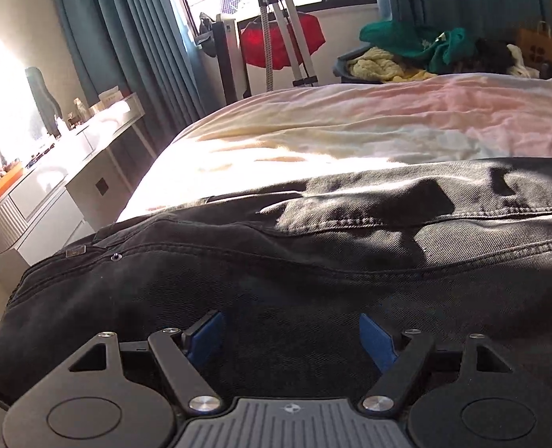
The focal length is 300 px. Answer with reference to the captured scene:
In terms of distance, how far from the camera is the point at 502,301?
129mm

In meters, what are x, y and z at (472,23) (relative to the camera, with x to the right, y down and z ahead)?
(1.106, -1.223, 1.154)

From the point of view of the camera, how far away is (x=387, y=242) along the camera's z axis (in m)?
0.19

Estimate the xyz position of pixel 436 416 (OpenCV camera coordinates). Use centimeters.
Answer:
(3.5, 4.1, 4.8)

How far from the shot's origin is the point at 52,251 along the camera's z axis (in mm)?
888

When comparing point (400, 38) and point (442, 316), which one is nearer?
point (442, 316)

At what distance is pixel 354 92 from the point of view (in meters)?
0.54

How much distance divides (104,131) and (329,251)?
1506mm

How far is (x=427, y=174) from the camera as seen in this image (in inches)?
9.44

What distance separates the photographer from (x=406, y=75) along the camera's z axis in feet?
3.96

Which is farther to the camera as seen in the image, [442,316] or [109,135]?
[109,135]

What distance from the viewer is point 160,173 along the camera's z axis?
0.52 meters

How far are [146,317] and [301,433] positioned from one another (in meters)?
0.15

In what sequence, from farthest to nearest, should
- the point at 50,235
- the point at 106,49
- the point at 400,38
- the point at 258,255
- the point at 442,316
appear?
the point at 106,49 → the point at 400,38 → the point at 50,235 → the point at 258,255 → the point at 442,316

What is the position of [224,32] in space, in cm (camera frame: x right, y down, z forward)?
(-17.9, -64.6, 83.9)

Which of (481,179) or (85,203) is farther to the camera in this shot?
(85,203)

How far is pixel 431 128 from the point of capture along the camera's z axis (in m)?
0.41

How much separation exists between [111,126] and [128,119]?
158 millimetres

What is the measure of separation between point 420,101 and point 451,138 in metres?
0.15

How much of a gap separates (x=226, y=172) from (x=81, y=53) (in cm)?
187.7

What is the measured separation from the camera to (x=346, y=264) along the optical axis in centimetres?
18.6

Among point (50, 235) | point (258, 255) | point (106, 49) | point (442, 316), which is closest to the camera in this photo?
point (442, 316)

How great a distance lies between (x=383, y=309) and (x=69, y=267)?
0.25m
